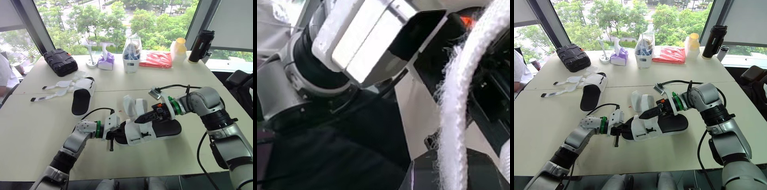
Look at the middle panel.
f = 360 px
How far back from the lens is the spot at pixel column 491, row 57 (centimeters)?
~15.9 cm
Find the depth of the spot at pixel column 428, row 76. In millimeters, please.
~174 mm
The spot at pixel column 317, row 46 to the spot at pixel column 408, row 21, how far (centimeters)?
~4.1 cm
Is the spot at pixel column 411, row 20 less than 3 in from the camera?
No
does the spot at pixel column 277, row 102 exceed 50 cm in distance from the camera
No
